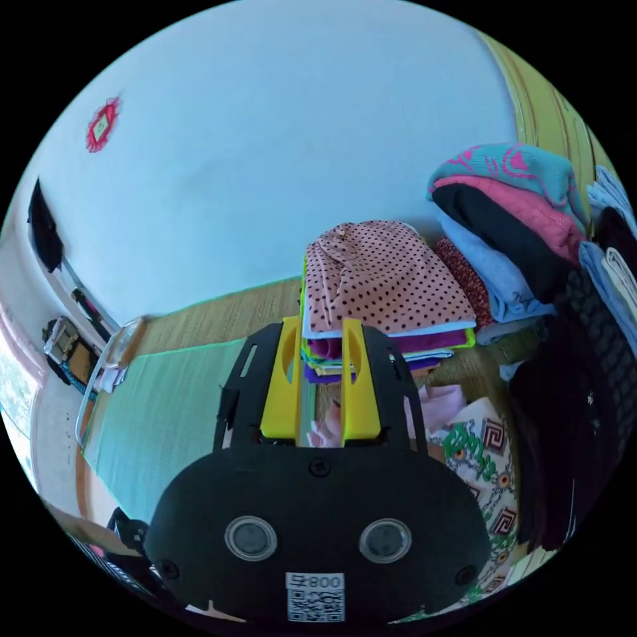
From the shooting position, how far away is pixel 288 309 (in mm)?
750

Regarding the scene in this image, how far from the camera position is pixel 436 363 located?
1.667 ft
